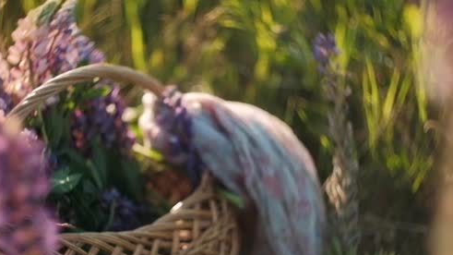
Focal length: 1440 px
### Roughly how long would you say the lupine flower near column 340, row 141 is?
Maybe 0.35 metres.

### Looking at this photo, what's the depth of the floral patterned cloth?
Its depth is about 2.55 metres.

